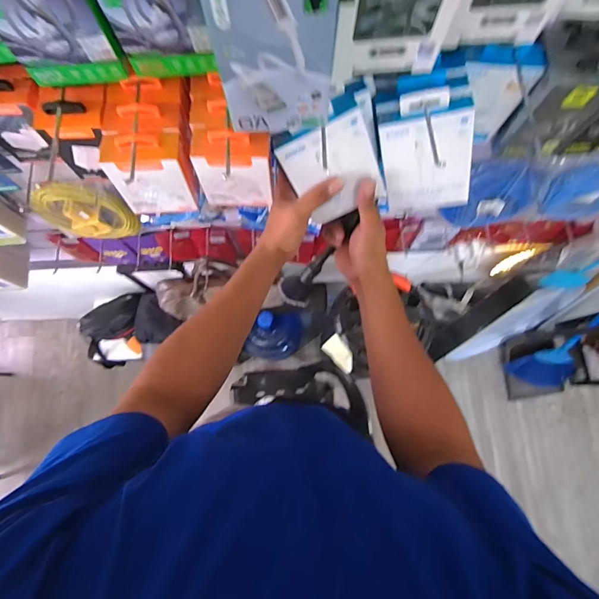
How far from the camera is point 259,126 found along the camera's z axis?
0.37 m

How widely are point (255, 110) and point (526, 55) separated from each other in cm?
32.8

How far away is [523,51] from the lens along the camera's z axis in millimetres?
438

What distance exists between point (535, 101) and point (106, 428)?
0.58m

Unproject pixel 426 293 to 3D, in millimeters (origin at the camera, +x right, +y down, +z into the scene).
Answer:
(516, -25, 1575)

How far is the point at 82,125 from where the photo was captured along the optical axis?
0.41m

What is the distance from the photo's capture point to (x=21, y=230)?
756 millimetres

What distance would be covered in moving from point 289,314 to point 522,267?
2.550 feet

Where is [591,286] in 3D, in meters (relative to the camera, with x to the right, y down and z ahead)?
(1.096, -0.050, 1.458)

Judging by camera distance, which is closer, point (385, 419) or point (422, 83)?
point (422, 83)

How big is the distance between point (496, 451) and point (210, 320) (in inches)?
68.06

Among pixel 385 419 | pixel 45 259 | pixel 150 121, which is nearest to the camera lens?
pixel 150 121

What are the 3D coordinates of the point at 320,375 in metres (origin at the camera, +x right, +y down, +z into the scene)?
(0.094, 0.351, 1.787)

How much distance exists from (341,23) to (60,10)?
9.17 inches

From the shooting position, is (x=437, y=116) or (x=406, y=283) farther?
(x=406, y=283)

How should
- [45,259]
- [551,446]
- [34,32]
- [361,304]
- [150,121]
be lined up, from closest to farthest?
1. [34,32]
2. [150,121]
3. [361,304]
4. [45,259]
5. [551,446]

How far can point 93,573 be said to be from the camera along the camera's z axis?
0.19 meters

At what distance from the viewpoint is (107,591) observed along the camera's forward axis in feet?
0.60

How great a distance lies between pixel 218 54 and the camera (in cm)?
29.1

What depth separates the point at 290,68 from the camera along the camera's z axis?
308mm

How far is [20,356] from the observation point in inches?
69.15

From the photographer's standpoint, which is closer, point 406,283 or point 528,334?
point 406,283

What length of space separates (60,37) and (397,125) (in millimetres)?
334
